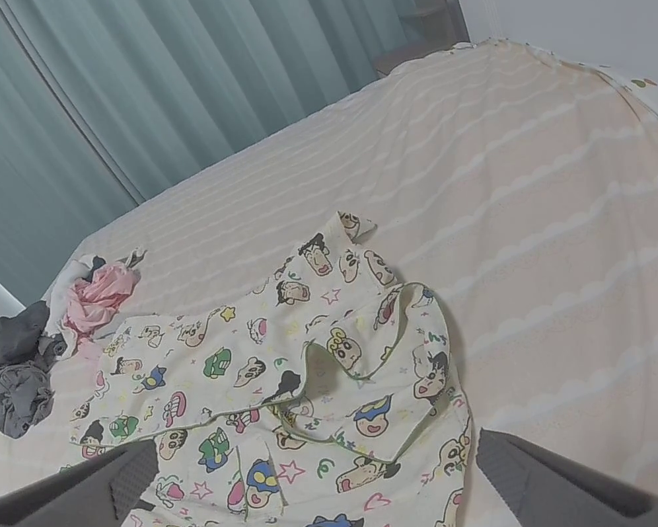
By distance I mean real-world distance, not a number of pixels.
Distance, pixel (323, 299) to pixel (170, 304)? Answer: ~37.0 centimeters
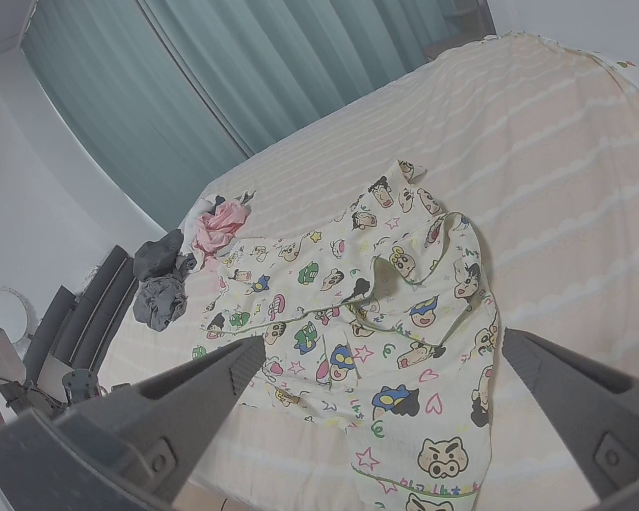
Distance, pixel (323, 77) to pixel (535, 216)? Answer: ~149.0 centimeters
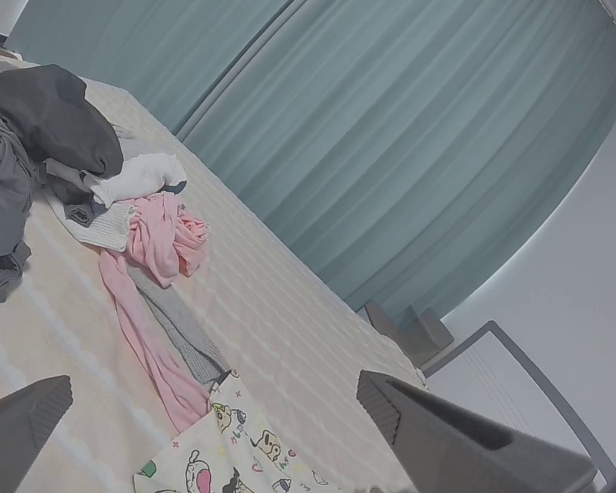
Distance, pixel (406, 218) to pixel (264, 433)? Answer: ~137.0 centimeters
